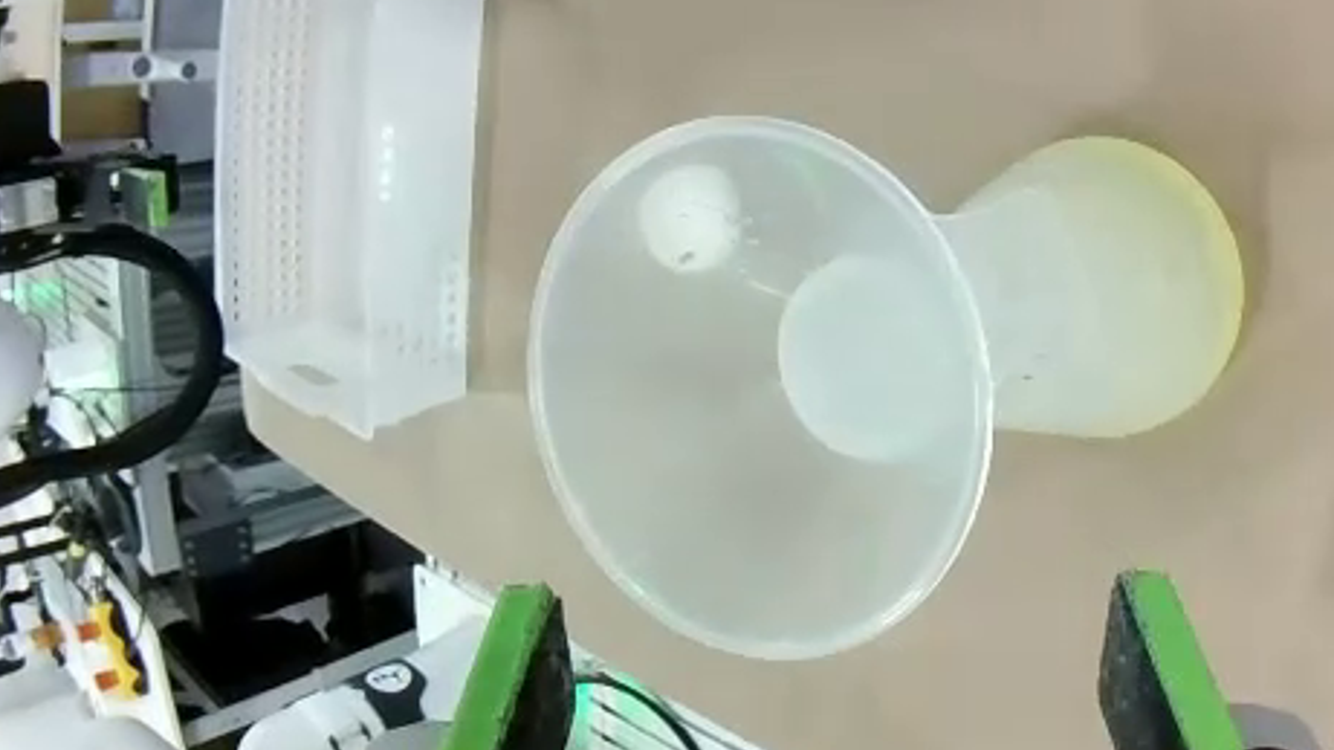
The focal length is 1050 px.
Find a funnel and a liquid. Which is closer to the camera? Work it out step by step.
Funnel: at (765, 386), depth: about 23.8 cm
Liquid: at (1150, 325), depth: about 29.8 cm
Compare the depths: 23.8 < 29.8
Closer to the camera: funnel
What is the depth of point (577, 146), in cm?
51.5
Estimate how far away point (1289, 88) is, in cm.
31.9
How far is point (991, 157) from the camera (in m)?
0.387
